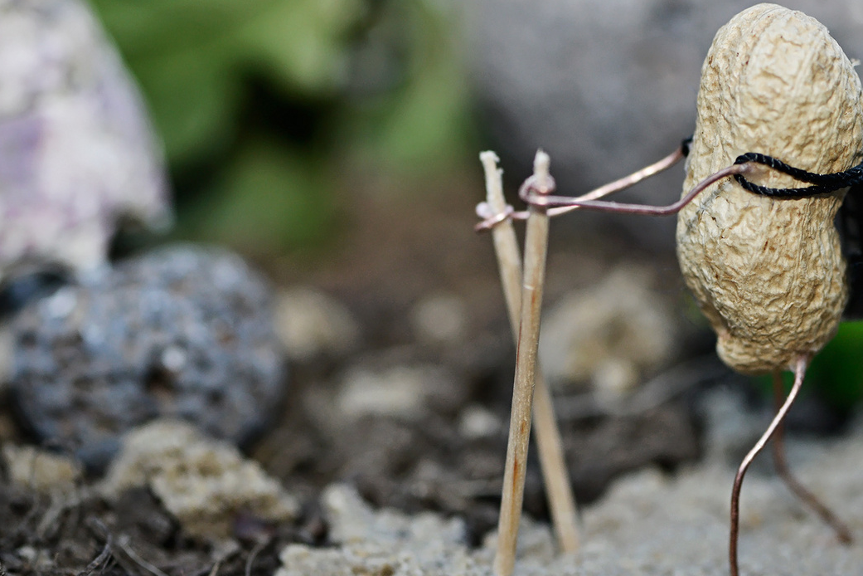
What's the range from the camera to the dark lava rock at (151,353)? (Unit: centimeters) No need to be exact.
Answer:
16
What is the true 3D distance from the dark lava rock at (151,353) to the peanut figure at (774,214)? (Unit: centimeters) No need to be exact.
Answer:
8
